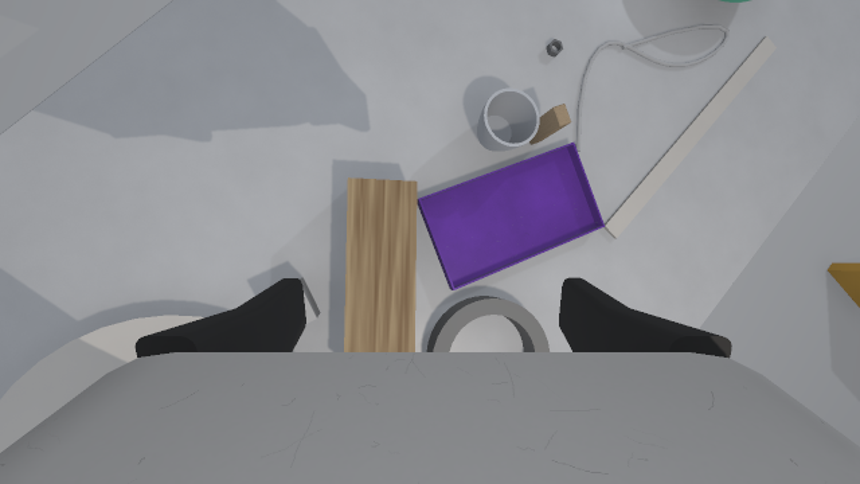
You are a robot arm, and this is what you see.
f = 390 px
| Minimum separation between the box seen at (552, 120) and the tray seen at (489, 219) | 12 mm |
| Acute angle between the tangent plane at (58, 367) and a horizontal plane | 25° |
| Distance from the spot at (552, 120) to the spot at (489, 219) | 97 mm |
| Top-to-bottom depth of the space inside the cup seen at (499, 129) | 37 mm |
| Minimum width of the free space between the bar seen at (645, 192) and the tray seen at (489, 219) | 6 mm |
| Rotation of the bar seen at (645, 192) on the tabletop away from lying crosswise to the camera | 46° |
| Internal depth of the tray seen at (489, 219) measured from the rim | 11 mm |
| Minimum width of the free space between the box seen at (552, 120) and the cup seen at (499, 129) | 7 mm |
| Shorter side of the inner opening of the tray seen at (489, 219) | 80 mm |
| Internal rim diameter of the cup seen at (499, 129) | 43 mm |
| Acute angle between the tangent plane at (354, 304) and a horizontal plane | 0° |
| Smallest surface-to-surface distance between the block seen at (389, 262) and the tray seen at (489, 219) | 6 mm |
